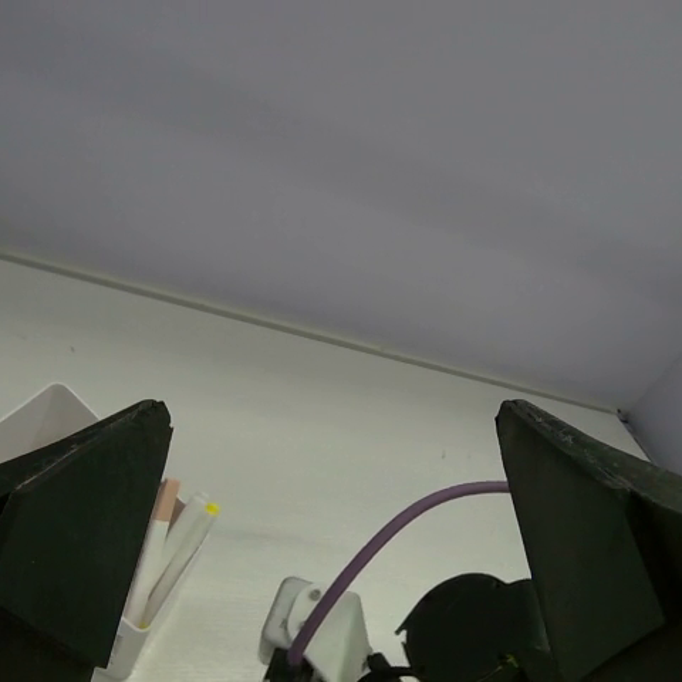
0.2 m forward along the gripper axis — would that still leave it short of the box at (51,415)? Answer yes or no. no
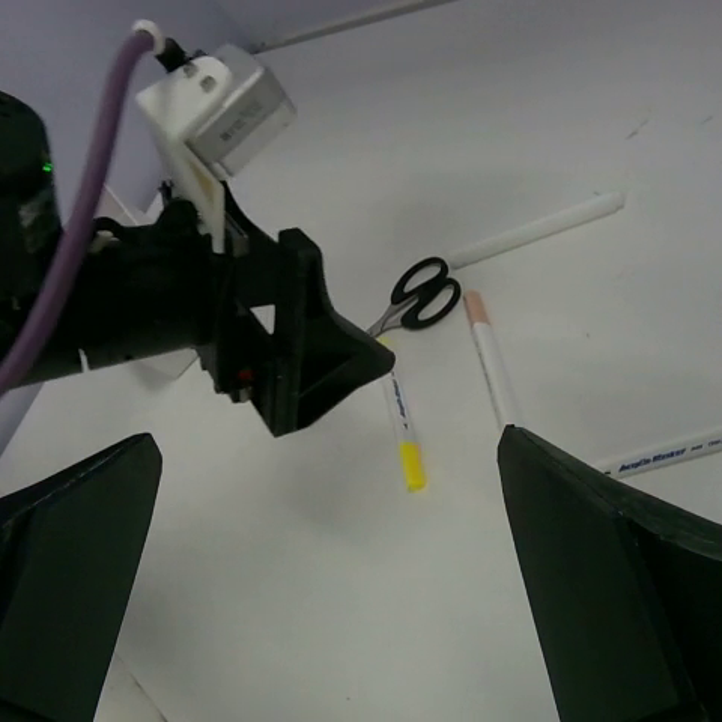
0.35 m forward along the gripper axis — would that still leave it short of the plain white stick at (602,206)? Answer yes or no. no
